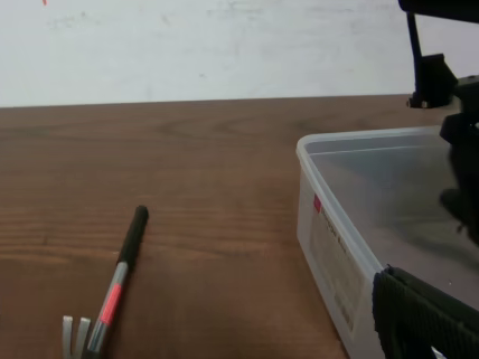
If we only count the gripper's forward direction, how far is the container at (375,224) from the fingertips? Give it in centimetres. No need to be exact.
22
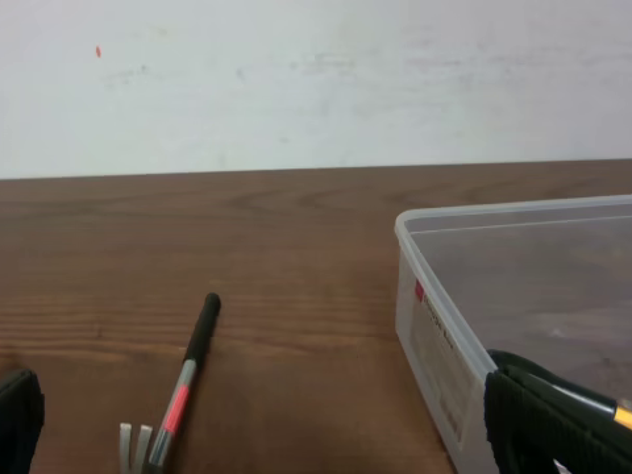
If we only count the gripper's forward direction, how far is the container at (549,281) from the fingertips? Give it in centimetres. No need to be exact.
22
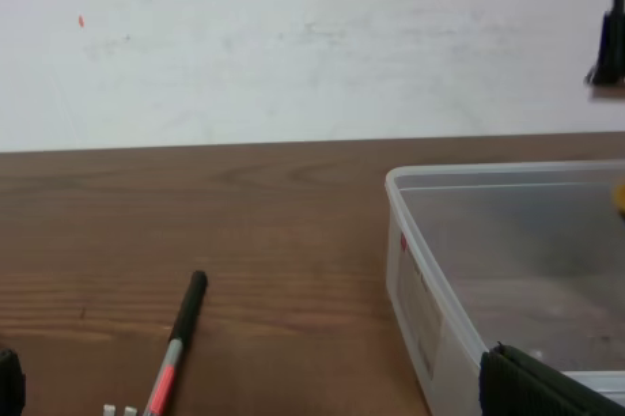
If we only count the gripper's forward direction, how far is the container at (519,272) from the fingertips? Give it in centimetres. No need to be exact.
24
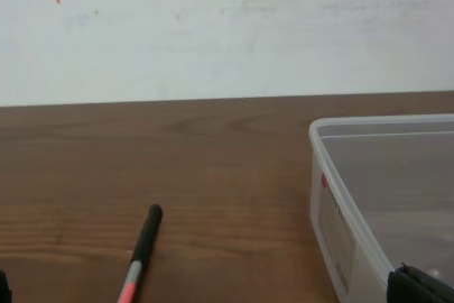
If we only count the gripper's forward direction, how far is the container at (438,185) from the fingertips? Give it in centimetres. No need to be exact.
24
